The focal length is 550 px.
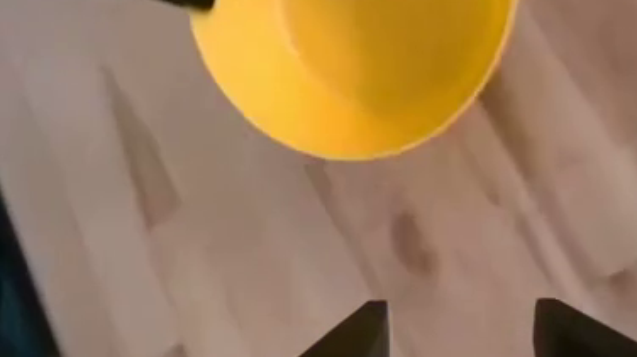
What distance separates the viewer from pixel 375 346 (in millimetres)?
82

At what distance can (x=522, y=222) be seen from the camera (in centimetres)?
24.7

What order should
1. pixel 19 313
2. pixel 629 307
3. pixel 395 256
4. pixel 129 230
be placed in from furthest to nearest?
pixel 19 313
pixel 129 230
pixel 395 256
pixel 629 307

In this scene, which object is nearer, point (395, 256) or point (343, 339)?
point (343, 339)

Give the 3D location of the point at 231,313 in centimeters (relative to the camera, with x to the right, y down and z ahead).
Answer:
(-4.9, 7.9, 32.5)

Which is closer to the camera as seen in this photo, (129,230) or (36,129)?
(129,230)

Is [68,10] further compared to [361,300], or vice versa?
[68,10]

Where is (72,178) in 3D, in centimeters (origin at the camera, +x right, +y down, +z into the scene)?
(-16.0, 0.2, 39.8)

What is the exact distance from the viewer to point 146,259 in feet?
1.182

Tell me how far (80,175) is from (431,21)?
0.273m

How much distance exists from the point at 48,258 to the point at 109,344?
0.078 meters

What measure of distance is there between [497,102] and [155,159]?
21.4 cm

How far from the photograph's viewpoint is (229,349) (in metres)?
0.324

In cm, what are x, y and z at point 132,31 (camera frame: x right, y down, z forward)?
(-11.4, -9.2, 38.2)

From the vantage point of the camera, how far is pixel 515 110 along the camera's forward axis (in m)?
0.254

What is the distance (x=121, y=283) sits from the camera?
1.212 ft

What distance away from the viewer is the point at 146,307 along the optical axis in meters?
0.357

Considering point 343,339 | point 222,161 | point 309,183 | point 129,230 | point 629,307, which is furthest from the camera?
point 129,230

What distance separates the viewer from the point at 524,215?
247mm

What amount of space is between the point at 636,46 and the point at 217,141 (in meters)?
0.231

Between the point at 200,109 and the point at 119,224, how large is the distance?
9.3 centimetres

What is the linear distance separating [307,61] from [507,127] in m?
0.098

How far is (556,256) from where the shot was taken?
238 mm
